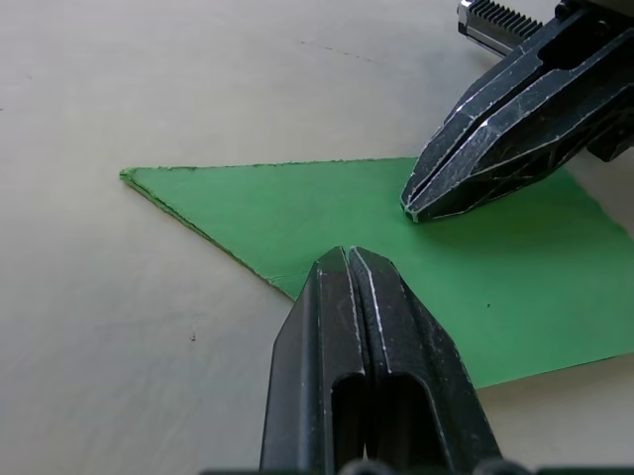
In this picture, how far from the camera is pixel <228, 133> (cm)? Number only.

11.9

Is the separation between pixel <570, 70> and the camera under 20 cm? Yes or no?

Yes.

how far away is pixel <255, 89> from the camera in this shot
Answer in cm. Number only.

13.5

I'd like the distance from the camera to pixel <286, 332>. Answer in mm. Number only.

68

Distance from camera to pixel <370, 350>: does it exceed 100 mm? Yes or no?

No.

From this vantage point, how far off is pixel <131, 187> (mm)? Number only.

103

